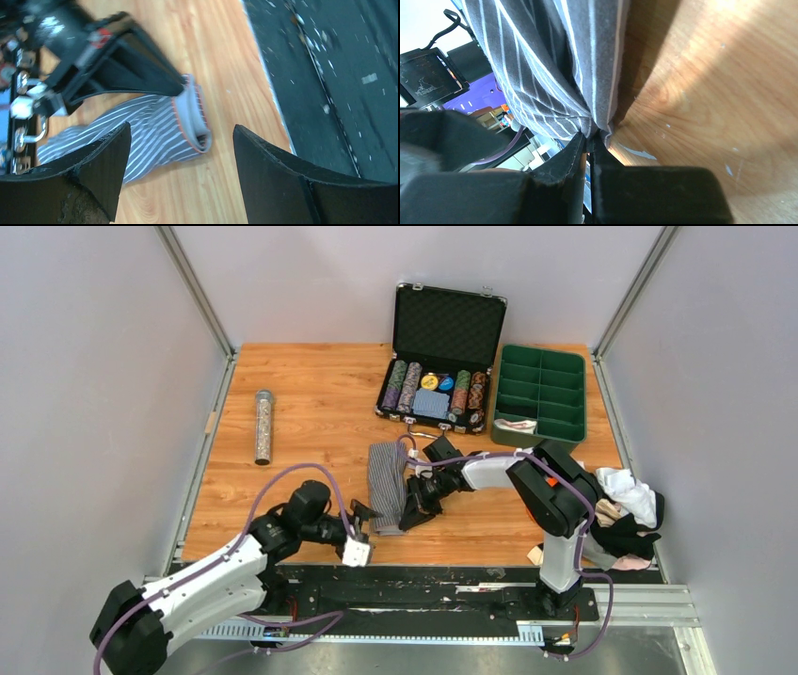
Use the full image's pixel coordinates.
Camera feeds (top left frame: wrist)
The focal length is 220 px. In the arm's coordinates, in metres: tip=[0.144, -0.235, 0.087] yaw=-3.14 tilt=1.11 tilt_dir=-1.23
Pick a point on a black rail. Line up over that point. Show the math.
Black rail: at (322, 70)
Spot straight below the gripper: (226, 129)
Gap right in the picture ≈ 0.081 m
Gap up in the picture ≈ 0.048 m
Picture right, in the arm's axes = (cos(yaw), sin(yaw)) = (cos(-3.14), sin(-3.14)) = (-1.000, -0.002)
Picture up, in the arm's axes = (-sin(yaw), cos(yaw)) = (0.002, -1.000)
Move = gap right × picture right + gap up × picture up = 0.081 × (-1.000, -0.002) + 0.048 × (0.002, -1.000) = (-0.081, -0.048) m
New position = tip + move = (0.144, -0.235) + (-0.081, -0.048) = (0.063, -0.283) m
Length of the move = √((-0.081)² + (-0.048)²) = 0.094 m
Lined up to begin with (within 0.02 m)? 0.094 ≥ 0.02, so no
